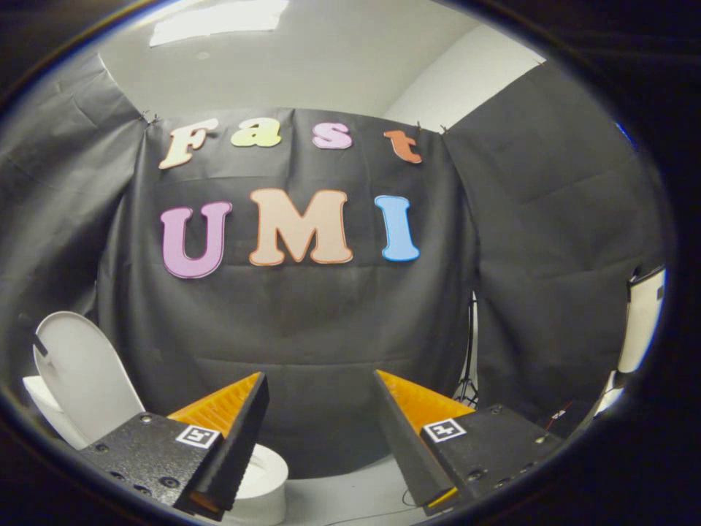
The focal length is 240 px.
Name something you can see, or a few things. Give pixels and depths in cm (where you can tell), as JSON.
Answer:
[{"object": "dark cloth wall", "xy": [315, 321], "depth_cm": 68.0}, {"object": "toilet lid", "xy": [83, 372]}, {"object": "tank", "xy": [39, 398]}]

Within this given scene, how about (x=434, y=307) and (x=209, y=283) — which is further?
(x=434, y=307)

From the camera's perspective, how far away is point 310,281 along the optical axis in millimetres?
712

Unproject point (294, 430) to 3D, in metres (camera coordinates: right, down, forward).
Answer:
(-0.155, 0.611, 0.542)

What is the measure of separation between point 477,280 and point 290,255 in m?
0.778

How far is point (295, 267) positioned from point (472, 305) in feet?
2.394

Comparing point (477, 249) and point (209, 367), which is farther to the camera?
point (477, 249)

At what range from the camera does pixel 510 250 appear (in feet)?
2.656

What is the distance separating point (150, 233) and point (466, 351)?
1409 mm

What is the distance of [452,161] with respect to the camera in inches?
43.41

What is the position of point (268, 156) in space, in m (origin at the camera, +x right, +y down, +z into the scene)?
(-0.335, -0.525, 0.862)

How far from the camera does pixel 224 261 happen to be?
67.7 centimetres

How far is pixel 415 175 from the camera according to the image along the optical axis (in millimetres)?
991

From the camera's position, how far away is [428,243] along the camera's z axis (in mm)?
853

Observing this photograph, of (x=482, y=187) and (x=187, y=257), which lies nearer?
(x=187, y=257)

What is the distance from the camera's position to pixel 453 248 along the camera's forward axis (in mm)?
867

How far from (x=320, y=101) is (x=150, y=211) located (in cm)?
267.5

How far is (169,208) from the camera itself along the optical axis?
0.707 m
